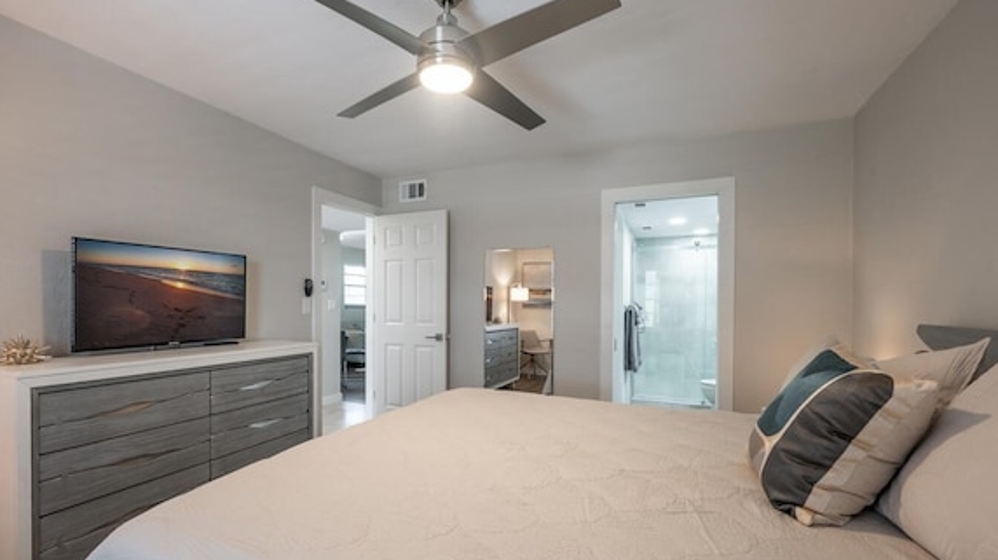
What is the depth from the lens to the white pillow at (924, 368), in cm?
126.9
